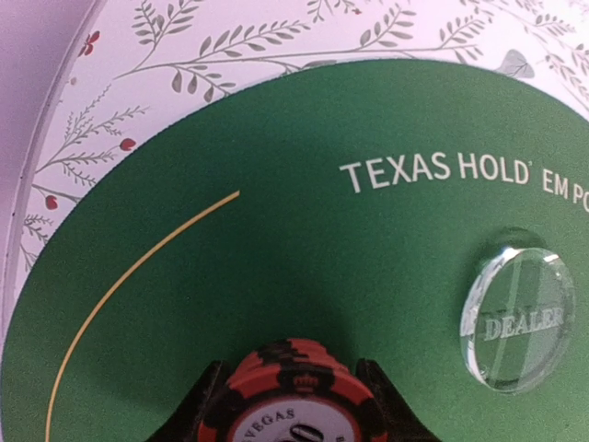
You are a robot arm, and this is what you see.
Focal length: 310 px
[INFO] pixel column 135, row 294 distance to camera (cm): 10.2
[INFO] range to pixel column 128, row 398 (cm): 9.7
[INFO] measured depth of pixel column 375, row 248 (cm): 10.5
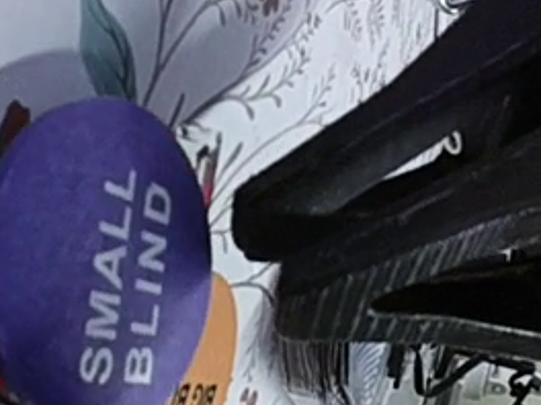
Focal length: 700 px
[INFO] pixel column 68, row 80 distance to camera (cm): 9.6
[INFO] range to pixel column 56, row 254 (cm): 8.2
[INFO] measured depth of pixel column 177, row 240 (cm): 10.5
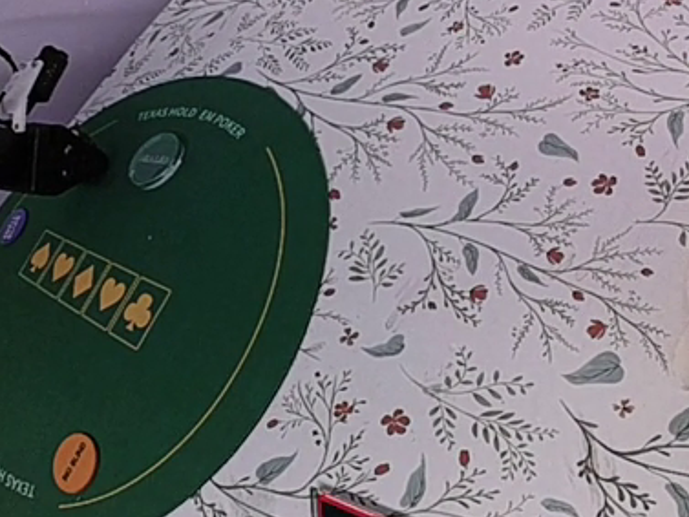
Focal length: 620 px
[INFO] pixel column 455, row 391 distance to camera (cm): 35.4
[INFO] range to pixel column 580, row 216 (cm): 37.4
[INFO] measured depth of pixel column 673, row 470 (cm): 28.1
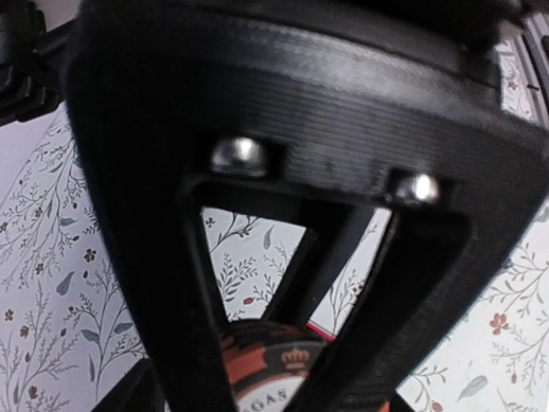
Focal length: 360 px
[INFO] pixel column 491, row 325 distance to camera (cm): 25.5
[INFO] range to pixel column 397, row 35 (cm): 3.6
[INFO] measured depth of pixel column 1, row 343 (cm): 32.5
